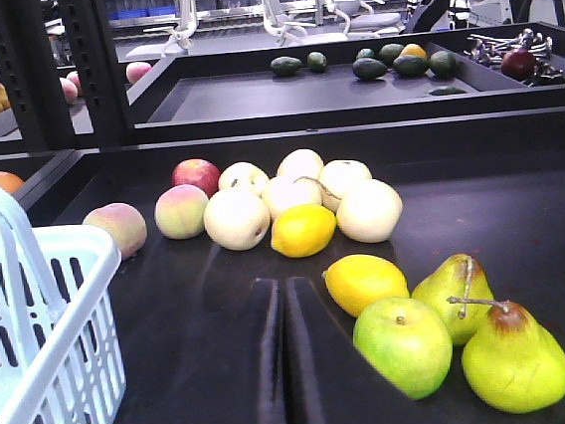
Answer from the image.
hey which is further back, the spot at pixel <263, 56> or the spot at pixel <337, 153>
(a) the spot at pixel <263, 56>
(b) the spot at pixel <337, 153>
Answer: a
How far into the scene is the spot at pixel <335, 294>, counting from the camera?
(a) 0.509 m
(b) 0.350 m
Answer: a
how far past the spot at pixel <289, 158> is the spot at pixel <117, 94>, depth-wise
(a) 0.072 m
(b) 0.130 m
(c) 0.039 m
(d) 0.237 m
Answer: b
